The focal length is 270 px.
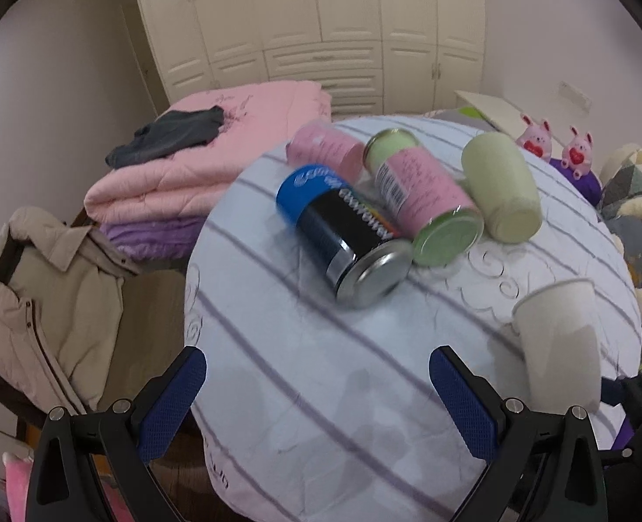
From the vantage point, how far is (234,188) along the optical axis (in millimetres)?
311

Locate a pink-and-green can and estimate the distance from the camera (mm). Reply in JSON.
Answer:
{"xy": [427, 202], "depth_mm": 181}

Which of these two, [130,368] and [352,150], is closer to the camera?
[352,150]

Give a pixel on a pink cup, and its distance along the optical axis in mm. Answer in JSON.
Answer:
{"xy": [326, 147], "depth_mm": 256}

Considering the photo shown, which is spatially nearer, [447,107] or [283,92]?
[283,92]

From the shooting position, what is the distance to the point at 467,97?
3.893 feet

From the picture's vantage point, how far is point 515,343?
0.524ft

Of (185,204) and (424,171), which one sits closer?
(424,171)

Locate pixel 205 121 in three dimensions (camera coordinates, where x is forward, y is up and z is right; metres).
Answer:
(0.784, 0.484, -0.395)

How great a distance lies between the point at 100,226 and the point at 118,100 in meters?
2.39

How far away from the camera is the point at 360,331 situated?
18.3 cm

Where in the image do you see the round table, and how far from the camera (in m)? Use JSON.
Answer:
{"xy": [322, 377], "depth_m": 0.163}

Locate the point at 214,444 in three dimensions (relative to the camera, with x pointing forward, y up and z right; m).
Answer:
(0.138, -0.120, -0.070)

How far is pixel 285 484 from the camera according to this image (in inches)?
4.74

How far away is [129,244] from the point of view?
86.0cm

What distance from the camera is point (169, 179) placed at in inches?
28.41

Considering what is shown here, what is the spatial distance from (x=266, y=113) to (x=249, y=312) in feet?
3.07

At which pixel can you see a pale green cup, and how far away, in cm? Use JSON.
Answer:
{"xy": [501, 188], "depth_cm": 19.8}

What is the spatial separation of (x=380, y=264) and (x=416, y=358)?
0.229ft

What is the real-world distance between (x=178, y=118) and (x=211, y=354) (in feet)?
3.55

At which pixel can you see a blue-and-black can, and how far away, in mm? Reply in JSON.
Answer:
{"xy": [344, 232], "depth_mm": 169}

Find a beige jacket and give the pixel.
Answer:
[37,298]

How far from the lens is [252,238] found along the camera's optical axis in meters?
0.25
